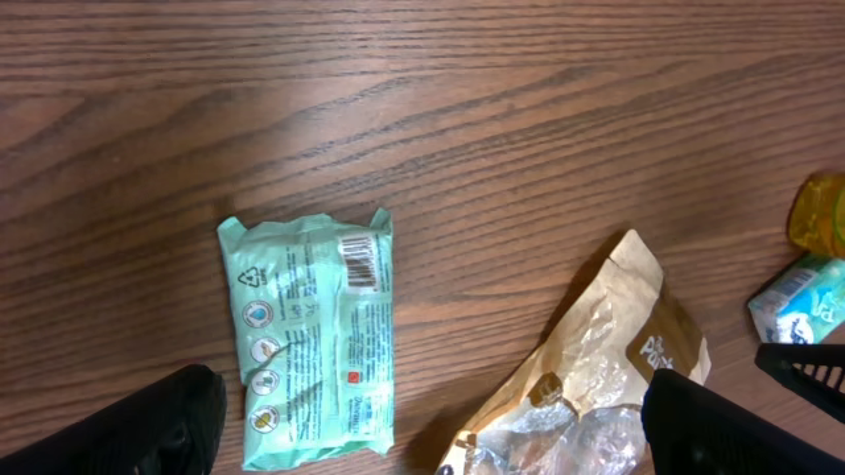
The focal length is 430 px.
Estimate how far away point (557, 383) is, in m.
0.252
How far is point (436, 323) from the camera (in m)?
0.248
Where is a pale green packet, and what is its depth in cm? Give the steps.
Location: (309, 268)
Edges: (237, 345), (393, 336)
Span in the image = √((393 − 237)² + (345 − 336)²) = 156 px
Actual span ≈ 7.2 cm
Depth = focal length × actual span ÷ span in the image = 430 × 7.2 ÷ 156 = 19.8 cm
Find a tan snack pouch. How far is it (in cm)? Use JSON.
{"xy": [626, 334], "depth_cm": 25.6}
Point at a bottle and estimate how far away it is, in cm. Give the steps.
Location: (816, 219)
Edges: (816, 174), (816, 252)
Span in the image = 252 − 174 = 78 px
Actual span ≈ 5.7 cm
Depth = focal length × actual span ÷ span in the image = 430 × 5.7 ÷ 78 = 31.4 cm
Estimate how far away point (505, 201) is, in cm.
24.3
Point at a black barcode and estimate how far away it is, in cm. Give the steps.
Location: (357, 244)
Edges: (356, 235), (361, 289)
Span in the image = √((361 − 356)² + (289 − 235)²) = 54 px
Actual span ≈ 2.6 cm
Depth = focal length × actual span ÷ span in the image = 430 × 2.6 ÷ 54 = 20.7 cm
